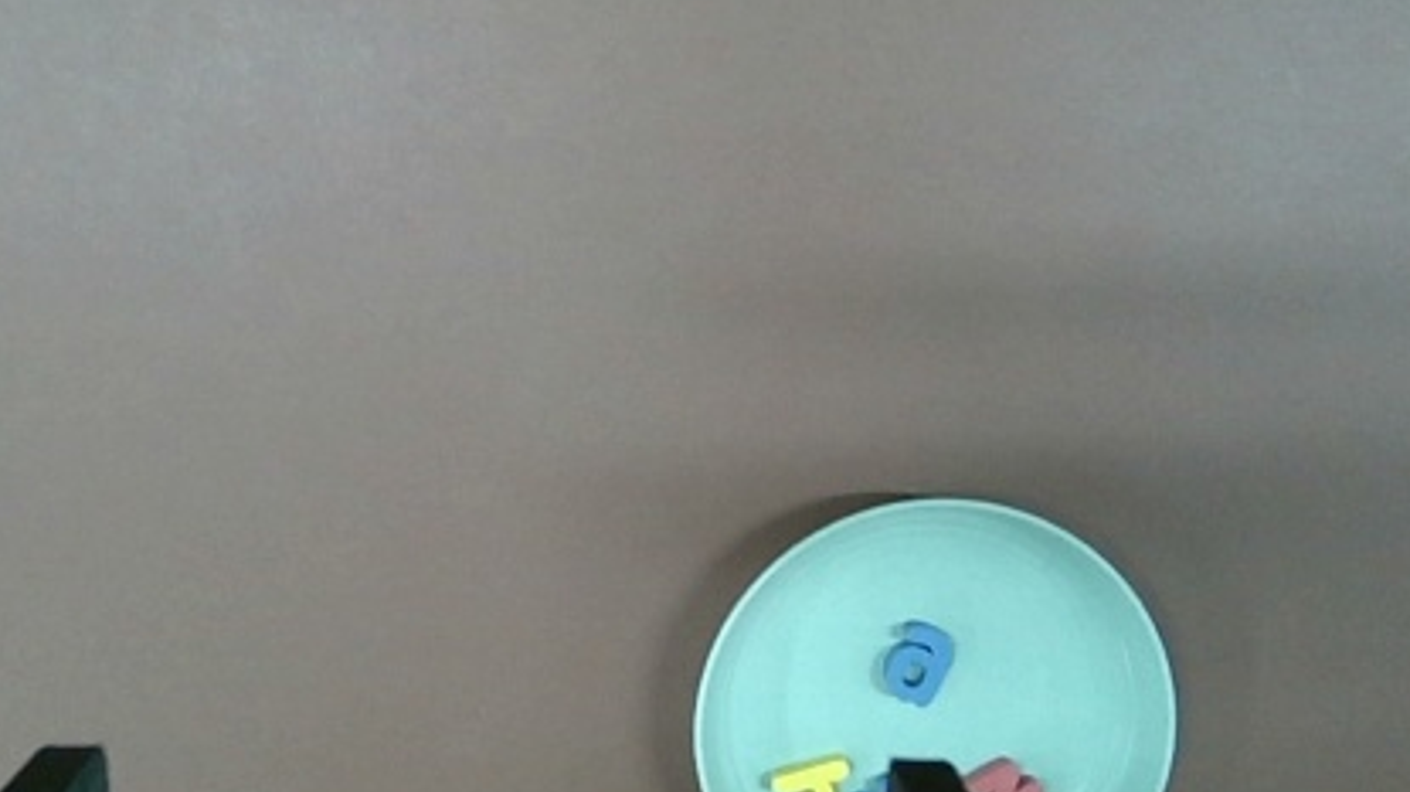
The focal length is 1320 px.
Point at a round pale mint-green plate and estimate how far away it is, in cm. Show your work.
Position in the image: (1058, 688)
Opposite edges: (699, 758), (1170, 673)
Size in pixels = sqrt((1170 - 699)^2 + (758 - 673)^2) = 479 px
Actual size ≈ 19.8 cm
Depth = focal length * actual size / size in pixels = 1320 * 19.8 / 479 = 54.6 cm
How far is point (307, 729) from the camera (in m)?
0.577
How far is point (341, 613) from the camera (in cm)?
57.1
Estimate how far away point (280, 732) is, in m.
0.577
